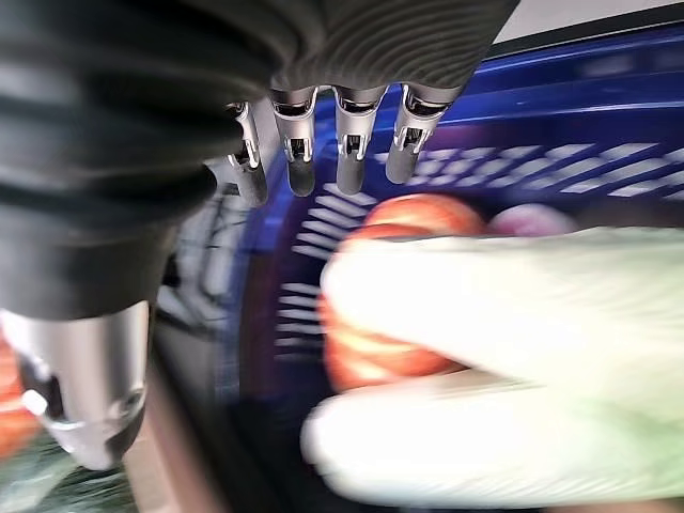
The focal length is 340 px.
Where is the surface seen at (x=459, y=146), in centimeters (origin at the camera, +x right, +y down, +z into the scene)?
(9.4, -8.8, 23.8)

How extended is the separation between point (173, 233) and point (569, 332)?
0.642 feet

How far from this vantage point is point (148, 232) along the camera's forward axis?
55 millimetres

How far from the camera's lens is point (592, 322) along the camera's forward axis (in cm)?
17.0

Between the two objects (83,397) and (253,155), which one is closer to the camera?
(83,397)

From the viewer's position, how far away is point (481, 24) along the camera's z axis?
0.218 ft

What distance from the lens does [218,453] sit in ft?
0.819

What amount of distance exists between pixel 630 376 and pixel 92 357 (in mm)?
222

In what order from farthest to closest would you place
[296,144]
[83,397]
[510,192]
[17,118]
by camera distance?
[510,192]
[296,144]
[83,397]
[17,118]

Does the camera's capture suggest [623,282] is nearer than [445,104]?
No

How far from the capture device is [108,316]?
6.0cm

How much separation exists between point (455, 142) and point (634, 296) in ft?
0.456

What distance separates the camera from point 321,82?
7.7 cm

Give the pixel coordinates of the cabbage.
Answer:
(514, 321)

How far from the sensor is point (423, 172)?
0.278 meters

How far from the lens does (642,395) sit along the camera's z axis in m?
0.166

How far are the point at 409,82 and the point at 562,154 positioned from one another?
0.168 metres

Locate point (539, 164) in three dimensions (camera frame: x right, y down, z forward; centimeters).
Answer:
(13.7, -6.9, 21.8)
